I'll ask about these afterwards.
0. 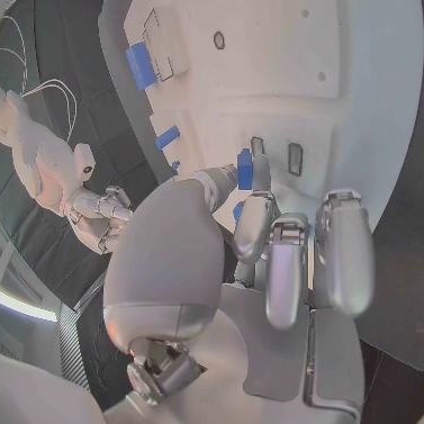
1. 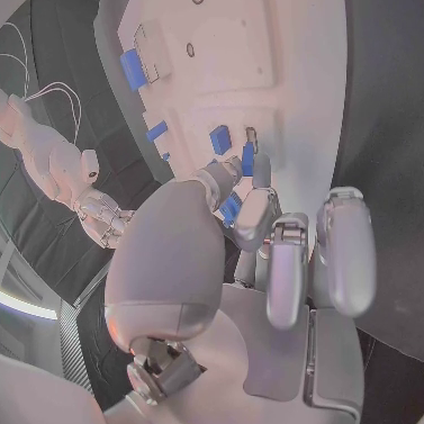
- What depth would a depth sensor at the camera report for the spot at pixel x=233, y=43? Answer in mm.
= 88
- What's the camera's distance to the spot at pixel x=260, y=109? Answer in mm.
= 112
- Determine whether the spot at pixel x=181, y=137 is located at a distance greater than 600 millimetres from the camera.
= No.
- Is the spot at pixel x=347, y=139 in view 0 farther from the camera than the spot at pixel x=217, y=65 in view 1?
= No.
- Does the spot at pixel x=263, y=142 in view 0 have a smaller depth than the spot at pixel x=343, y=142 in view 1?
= No.
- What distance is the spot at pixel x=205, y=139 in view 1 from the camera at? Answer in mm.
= 207
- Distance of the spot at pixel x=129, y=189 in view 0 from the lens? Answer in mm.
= 1129
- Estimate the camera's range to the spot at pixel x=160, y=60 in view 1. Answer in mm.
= 157
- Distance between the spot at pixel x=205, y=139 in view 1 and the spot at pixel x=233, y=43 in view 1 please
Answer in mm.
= 123
